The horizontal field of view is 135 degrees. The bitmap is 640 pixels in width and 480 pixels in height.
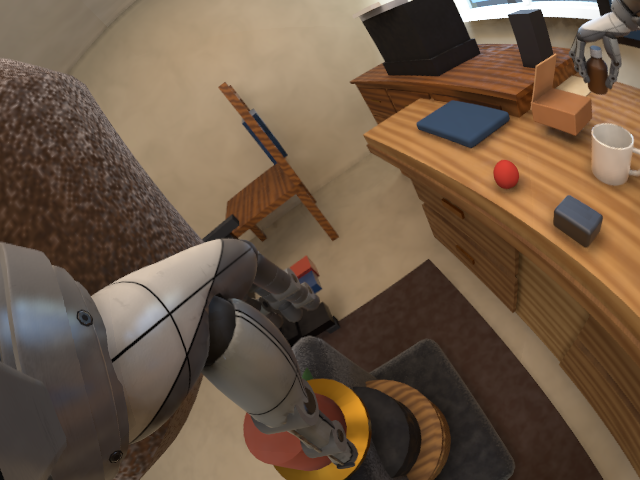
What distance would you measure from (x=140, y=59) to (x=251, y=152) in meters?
1.383

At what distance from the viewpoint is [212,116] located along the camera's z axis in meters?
2.070

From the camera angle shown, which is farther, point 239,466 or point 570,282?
point 239,466

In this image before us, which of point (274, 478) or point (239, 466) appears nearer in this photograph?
point (274, 478)

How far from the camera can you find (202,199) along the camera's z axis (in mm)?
2431

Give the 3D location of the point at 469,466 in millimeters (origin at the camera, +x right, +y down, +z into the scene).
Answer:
(501, 759, 587)

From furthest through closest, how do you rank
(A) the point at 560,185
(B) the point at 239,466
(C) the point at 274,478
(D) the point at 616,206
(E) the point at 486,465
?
(B) the point at 239,466
(C) the point at 274,478
(E) the point at 486,465
(A) the point at 560,185
(D) the point at 616,206

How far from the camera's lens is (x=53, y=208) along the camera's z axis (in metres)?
0.096

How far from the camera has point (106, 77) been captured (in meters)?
1.553

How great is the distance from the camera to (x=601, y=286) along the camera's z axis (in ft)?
0.878

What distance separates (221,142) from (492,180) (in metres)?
2.231

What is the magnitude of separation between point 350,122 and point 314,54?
2.432 ft

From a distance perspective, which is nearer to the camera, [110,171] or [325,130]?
[110,171]

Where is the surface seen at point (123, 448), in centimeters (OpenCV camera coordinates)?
(-4.5, 4.7, 3.7)

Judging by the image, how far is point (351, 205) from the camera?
220.7 centimetres

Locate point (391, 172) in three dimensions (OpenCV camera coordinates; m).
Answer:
(0.609, -0.575, 2.214)

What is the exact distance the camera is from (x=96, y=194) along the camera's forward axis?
12.7 cm

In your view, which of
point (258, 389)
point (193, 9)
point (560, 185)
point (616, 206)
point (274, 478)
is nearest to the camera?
point (258, 389)

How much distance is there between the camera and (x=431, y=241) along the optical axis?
4.948 ft

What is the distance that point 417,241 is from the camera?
157.0 cm

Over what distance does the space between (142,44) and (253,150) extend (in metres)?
1.470

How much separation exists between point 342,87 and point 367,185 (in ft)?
3.146

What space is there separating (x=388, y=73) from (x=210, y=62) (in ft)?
4.996
